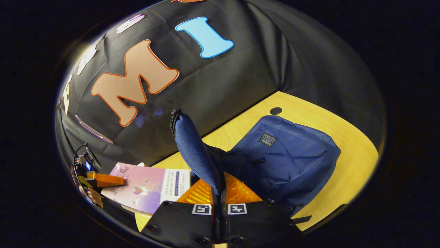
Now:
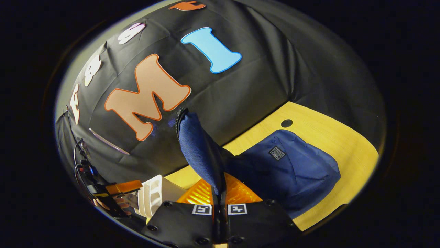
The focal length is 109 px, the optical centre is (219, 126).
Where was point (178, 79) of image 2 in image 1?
[167, 62]
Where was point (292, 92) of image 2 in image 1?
[282, 83]
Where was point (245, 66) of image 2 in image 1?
[237, 53]
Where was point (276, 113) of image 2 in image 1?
[265, 101]
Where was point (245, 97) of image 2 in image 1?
[234, 83]
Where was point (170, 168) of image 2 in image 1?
[155, 157]
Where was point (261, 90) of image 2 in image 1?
[250, 77]
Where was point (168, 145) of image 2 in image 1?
[152, 132]
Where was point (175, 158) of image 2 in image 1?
[160, 146]
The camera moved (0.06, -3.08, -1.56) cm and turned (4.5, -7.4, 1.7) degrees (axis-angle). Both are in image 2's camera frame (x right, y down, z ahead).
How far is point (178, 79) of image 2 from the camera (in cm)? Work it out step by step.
In image 1: (167, 62)
Lens distortion: too large to triangulate
Estimated depth ≈ 36.0 cm
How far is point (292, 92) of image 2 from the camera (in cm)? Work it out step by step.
In image 1: (282, 83)
Lens distortion: too large to triangulate
Estimated depth ≈ 42.0 cm
